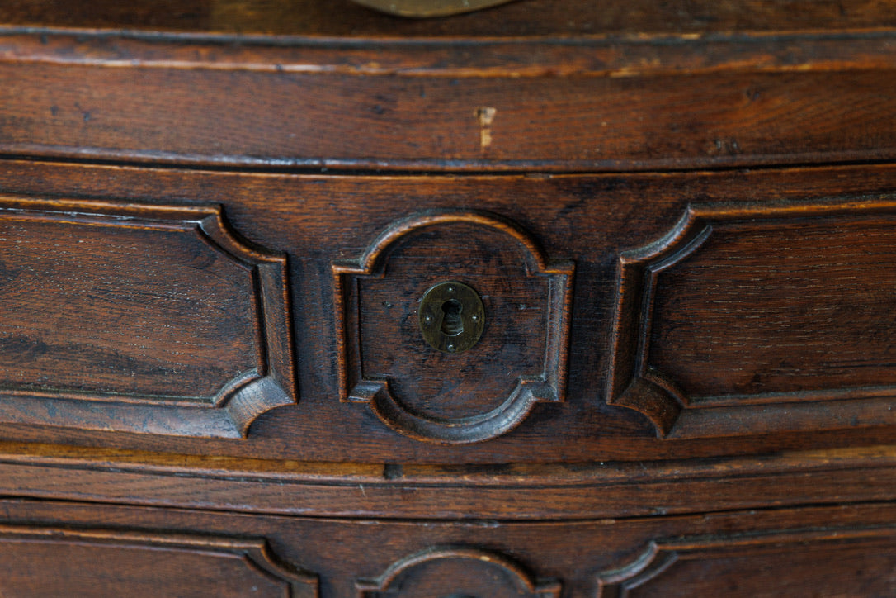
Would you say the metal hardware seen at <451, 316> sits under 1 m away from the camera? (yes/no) yes
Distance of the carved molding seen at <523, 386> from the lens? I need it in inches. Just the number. 25.6
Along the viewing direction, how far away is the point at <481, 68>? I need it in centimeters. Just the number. 55.3
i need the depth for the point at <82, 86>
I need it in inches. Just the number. 22.5
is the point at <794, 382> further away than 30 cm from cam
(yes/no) yes
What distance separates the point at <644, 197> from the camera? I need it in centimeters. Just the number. 59.6
